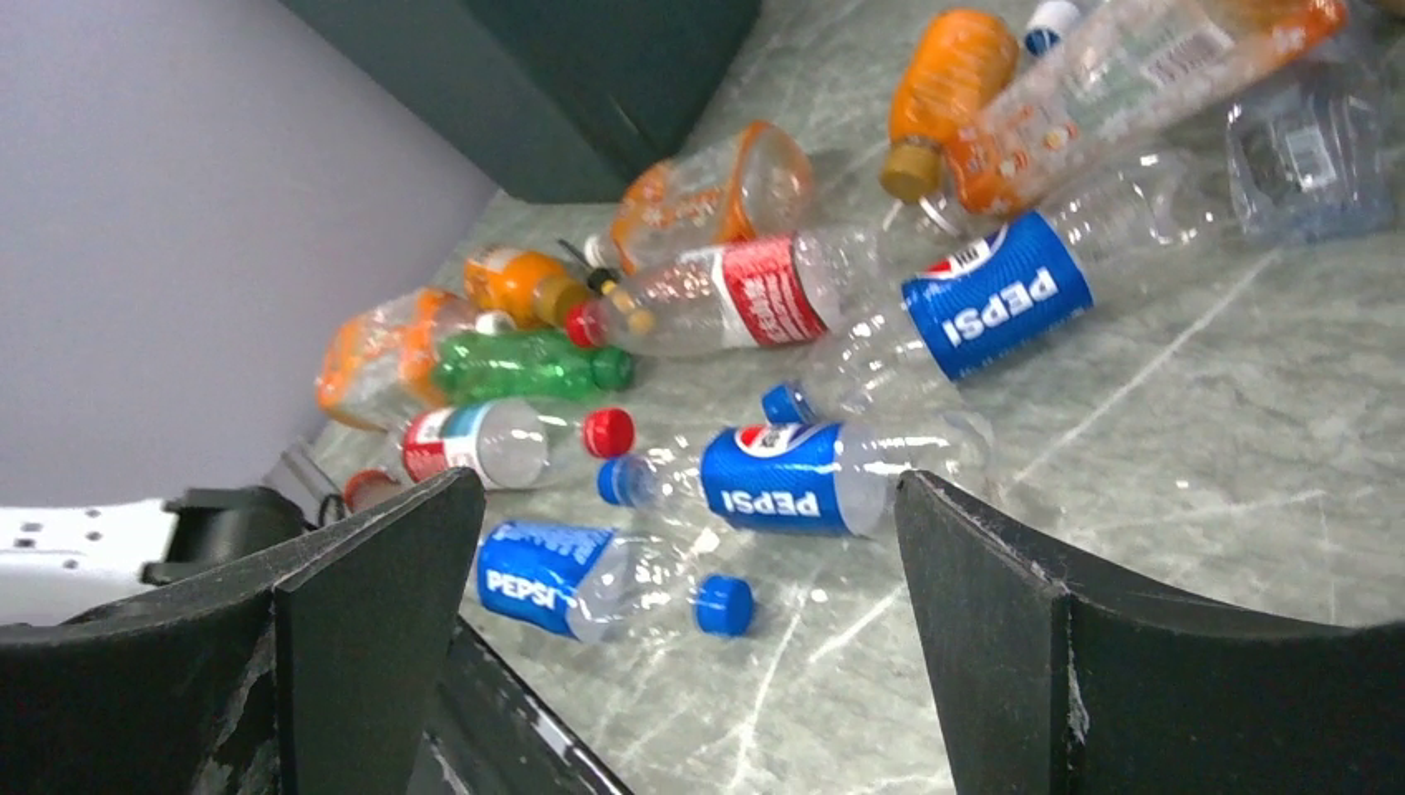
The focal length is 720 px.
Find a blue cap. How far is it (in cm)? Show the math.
Pixel: (724, 608)
Edge pixels: (719, 635), (729, 577)
Apparent size = sqrt((729 - 719)^2 + (635 - 577)^2) = 59 px
True size: about 2.9 cm
Distance = focal length * true size / apparent size = 720 * 2.9 / 59 = 35.4 cm
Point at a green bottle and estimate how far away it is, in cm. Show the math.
Pixel: (519, 363)
Edge pixels: (531, 332), (534, 395)
Apparent size = sqrt((534 - 531)^2 + (395 - 332)^2) = 63 px
True size: about 4.6 cm
Distance = focal length * true size / apparent size = 720 * 4.6 / 63 = 52.6 cm
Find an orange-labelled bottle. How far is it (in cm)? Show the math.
Pixel: (519, 282)
Edge pixels: (509, 314), (540, 254)
Apparent size = sqrt((540 - 509)^2 + (314 - 254)^2) = 68 px
True size: about 5.6 cm
Distance = focal length * true size / apparent size = 720 * 5.6 / 68 = 59.3 cm
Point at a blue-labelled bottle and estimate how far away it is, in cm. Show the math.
Pixel: (597, 583)
Edge pixels: (606, 639), (617, 530)
Apparent size = sqrt((617 - 606)^2 + (639 - 530)^2) = 110 px
True size: about 6.2 cm
Distance = focal length * true size / apparent size = 720 * 6.2 / 110 = 40.6 cm
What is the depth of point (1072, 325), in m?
0.37
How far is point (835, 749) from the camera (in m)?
0.33
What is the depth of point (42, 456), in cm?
60.2
